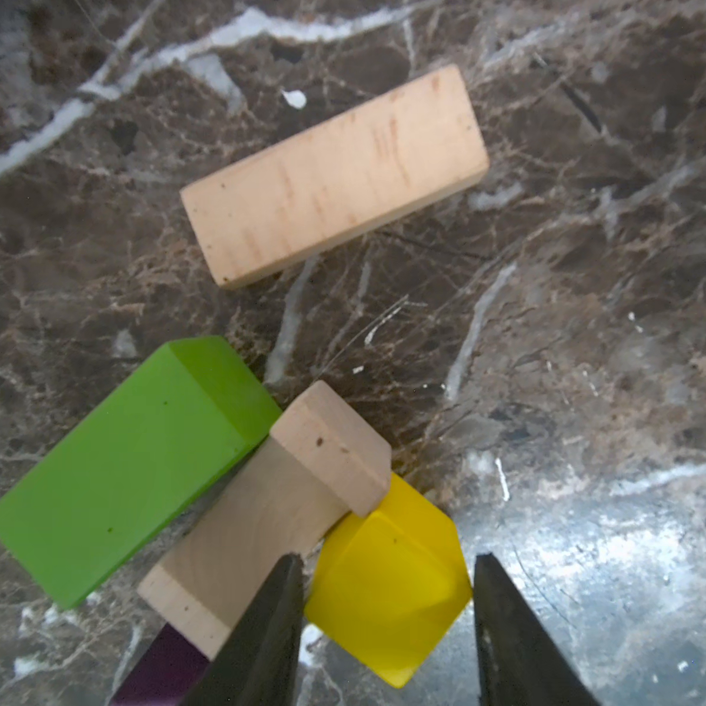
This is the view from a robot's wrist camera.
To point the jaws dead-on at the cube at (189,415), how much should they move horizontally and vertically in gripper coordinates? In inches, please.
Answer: It's 1.7 inches left and 1.4 inches up.
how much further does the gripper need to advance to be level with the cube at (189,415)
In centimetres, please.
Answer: About 1.1 centimetres, forward only.
